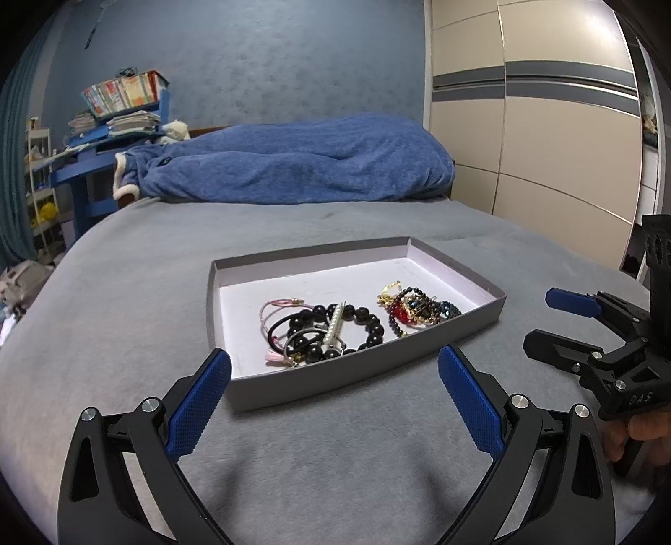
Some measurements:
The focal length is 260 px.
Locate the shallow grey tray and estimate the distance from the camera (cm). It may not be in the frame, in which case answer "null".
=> (361, 375), 18.0 centimeters
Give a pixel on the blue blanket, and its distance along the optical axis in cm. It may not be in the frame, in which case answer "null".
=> (294, 168), 87.3 centimeters
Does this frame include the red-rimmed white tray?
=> Nope.
